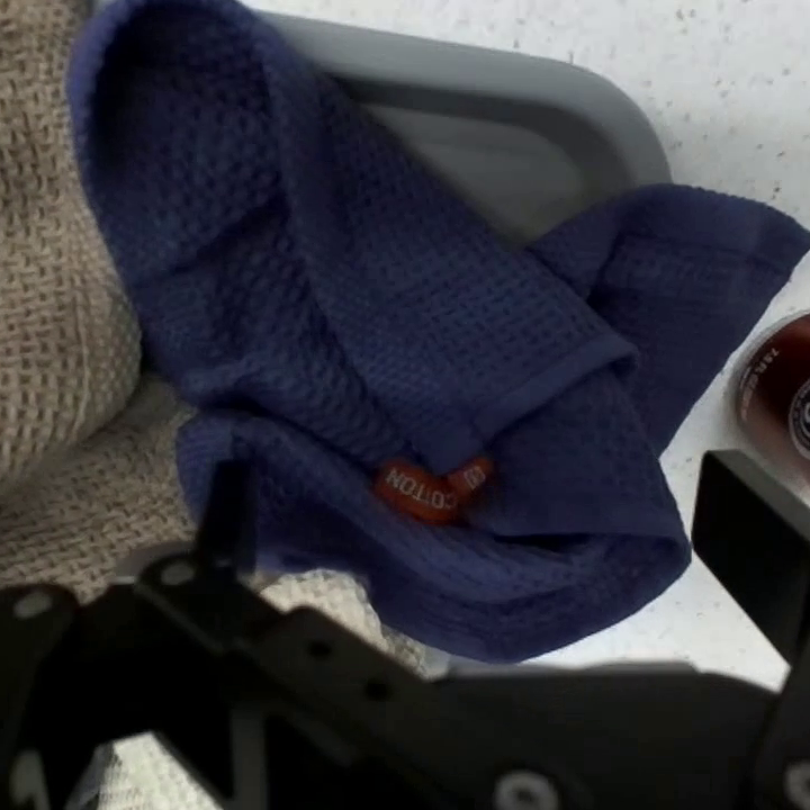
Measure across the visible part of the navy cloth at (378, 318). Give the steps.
Actual span: about 11.8 cm
Edges: (280, 572), (435, 171)
Span in pixels = sqrt((435 - 280)^2 + (572 - 171)^2) = 430 px
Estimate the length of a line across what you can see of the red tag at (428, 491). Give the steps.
Actual span: about 2.8 cm
Edges: (376, 494), (478, 490)
Span in pixels = sqrt((478 - 376)^2 + (494 - 490)^2) = 102 px
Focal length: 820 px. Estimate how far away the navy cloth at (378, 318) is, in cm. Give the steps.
Distance = focal length * actual span / span in pixels = 820 * 11.8 / 430 = 22.5 cm
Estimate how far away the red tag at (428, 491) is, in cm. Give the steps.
Distance = focal length * actual span / span in pixels = 820 * 2.8 / 102 = 22.5 cm
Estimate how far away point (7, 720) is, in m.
0.088
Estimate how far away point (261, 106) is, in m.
0.199
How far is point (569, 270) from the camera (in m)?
0.247
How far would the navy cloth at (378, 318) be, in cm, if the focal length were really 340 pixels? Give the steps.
Distance = focal length * actual span / span in pixels = 340 * 11.8 / 430 = 9.3 cm
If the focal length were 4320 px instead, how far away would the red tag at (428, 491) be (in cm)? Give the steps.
Distance = focal length * actual span / span in pixels = 4320 * 2.8 / 102 = 118.6 cm
